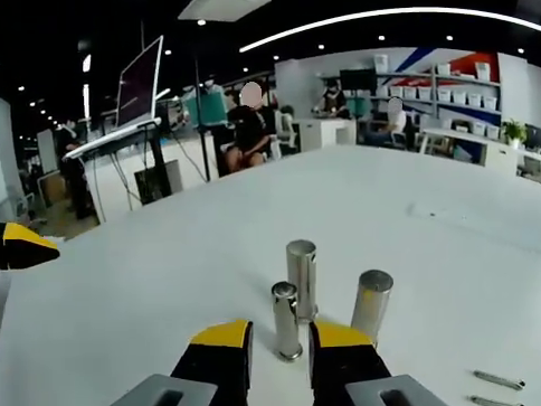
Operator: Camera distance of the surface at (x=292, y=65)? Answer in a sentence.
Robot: That's 5483 millimetres.
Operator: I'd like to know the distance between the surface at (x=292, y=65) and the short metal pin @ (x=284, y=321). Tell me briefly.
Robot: roughly 6536 millimetres
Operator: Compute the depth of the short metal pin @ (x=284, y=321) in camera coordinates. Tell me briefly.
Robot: 122 millimetres or so.
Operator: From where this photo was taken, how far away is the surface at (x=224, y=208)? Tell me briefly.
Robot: About 401 millimetres from the camera.
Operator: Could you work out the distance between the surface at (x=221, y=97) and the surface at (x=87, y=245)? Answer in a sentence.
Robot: It comes to 1606 millimetres.
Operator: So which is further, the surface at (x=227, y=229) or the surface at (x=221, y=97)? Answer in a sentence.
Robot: The surface at (x=221, y=97), it's more distant.
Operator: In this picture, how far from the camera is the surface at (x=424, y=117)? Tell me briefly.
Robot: Roughly 3806 millimetres.
